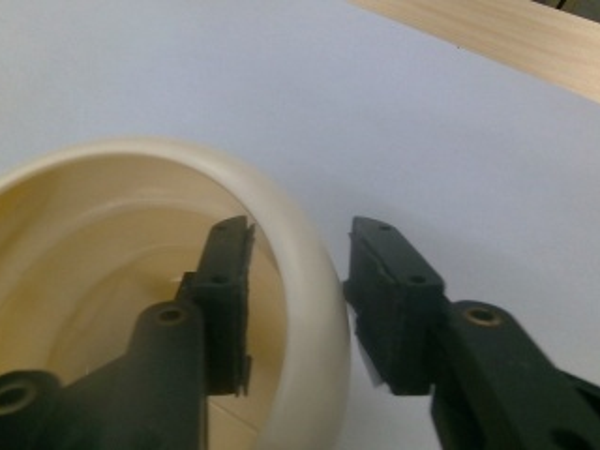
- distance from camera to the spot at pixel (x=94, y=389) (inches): 2.3
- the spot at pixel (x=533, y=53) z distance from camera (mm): 286
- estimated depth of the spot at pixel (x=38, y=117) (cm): 21.9
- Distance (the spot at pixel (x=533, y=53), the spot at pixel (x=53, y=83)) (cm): 31.0
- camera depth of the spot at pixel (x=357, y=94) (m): 0.233
